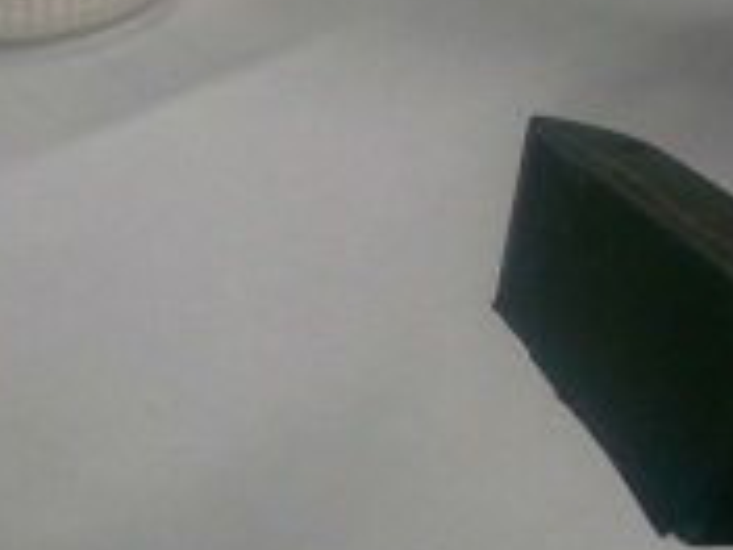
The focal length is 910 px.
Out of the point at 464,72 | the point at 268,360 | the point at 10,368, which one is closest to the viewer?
the point at 10,368

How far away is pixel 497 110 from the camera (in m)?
0.312

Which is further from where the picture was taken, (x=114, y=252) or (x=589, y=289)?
(x=114, y=252)

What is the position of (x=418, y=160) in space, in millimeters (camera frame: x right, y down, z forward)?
(14, -35, 283)

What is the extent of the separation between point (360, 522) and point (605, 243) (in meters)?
0.109

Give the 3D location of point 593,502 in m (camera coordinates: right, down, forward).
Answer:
(0.046, 0.048, 0.209)

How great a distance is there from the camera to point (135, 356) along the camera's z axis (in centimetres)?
20.5

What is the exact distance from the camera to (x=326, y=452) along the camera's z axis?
20.0cm

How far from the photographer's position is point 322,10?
33.7 centimetres

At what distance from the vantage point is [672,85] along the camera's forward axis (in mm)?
346

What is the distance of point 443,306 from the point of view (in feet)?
0.790

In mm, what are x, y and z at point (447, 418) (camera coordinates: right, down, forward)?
(17, 32, 215)

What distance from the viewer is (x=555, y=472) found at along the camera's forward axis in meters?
0.212

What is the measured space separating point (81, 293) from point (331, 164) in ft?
0.298

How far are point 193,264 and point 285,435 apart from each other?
0.055 m

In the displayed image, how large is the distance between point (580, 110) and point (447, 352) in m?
0.129

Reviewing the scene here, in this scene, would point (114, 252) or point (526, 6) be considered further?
point (526, 6)

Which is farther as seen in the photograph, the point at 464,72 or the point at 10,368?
the point at 464,72

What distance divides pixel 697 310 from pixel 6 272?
0.172 meters

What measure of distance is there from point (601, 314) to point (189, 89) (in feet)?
0.693

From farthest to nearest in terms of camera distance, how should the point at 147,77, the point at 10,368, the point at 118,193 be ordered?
the point at 147,77
the point at 118,193
the point at 10,368

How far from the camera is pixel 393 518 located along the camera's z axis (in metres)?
0.193

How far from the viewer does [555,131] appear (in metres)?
0.107
